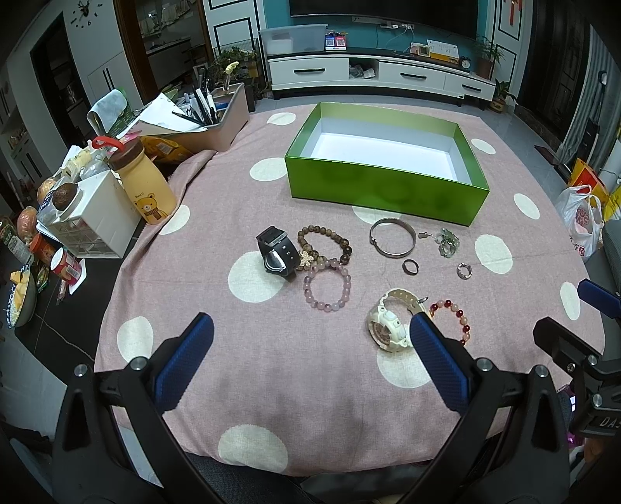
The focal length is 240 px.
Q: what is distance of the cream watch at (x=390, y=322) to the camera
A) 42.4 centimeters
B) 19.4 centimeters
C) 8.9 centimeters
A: B) 19.4 centimeters
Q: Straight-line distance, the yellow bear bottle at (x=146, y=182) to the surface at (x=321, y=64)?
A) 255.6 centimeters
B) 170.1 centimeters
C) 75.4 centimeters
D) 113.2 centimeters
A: B) 170.1 centimeters
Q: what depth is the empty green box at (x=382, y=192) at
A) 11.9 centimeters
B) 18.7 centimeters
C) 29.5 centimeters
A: C) 29.5 centimeters
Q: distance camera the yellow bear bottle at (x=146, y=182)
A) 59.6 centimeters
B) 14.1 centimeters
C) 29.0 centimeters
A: C) 29.0 centimeters
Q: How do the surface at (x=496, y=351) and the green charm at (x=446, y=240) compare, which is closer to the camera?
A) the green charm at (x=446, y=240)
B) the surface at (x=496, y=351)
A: B) the surface at (x=496, y=351)
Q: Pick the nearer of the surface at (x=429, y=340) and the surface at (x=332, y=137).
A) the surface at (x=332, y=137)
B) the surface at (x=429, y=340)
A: B) the surface at (x=429, y=340)
